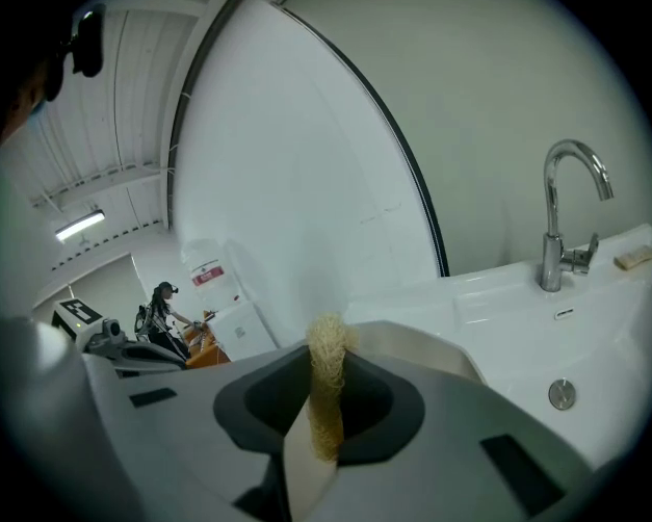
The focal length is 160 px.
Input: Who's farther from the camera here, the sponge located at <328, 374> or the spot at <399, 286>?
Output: spot at <399, 286>
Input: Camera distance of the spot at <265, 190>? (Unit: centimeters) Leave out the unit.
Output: 55.8
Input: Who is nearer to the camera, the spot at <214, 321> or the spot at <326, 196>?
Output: spot at <326, 196>
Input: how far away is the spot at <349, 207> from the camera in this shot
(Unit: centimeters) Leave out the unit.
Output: 40.3
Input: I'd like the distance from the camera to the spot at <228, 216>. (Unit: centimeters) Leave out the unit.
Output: 80.1
